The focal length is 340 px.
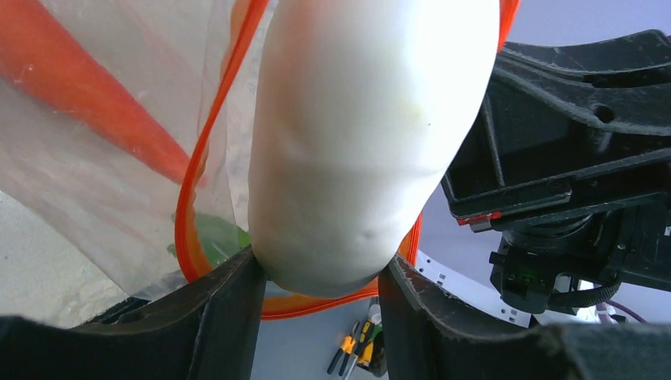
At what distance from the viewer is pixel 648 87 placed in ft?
0.427

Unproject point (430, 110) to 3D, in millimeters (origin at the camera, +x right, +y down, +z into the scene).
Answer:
(19, -17, 72)

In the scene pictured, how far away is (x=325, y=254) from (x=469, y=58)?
0.210ft

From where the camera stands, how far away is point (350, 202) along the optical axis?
8.7 centimetres

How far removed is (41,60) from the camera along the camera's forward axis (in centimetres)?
21.5

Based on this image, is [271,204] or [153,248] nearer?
[271,204]

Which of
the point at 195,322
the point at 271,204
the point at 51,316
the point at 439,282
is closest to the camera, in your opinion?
the point at 195,322

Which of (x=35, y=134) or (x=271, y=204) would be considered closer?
(x=271, y=204)

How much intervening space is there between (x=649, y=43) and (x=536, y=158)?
0.212 feet

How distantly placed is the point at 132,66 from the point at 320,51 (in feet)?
0.872

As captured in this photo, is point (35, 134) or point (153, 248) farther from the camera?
point (153, 248)

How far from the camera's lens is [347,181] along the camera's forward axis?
0.082 metres

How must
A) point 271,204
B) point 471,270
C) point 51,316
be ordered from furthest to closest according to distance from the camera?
point 471,270 > point 51,316 > point 271,204

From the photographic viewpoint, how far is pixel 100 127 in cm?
25.0

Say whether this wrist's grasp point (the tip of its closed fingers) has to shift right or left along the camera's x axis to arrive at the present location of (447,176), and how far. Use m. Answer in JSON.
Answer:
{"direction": "right", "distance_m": 0.056}

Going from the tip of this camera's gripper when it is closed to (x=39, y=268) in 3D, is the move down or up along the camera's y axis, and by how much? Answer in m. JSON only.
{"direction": "down", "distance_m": 0.031}

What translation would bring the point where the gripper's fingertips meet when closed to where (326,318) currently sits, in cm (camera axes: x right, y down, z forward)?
(-2.1, 23.7, 55.2)

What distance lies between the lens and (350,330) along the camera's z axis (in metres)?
0.850

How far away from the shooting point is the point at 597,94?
0.127m

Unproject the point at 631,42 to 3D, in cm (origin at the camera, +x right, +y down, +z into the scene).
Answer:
(12.3, -6.3, 14.2)

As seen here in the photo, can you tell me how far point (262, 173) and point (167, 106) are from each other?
0.806 ft

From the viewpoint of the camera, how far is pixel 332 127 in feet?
0.243

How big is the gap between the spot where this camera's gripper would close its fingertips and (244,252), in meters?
0.037

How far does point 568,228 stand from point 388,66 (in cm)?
19.5

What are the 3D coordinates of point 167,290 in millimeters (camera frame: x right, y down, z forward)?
(-161, 92, 316)

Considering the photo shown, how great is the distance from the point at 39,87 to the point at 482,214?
0.277 meters

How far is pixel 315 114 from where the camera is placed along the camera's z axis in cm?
7.3
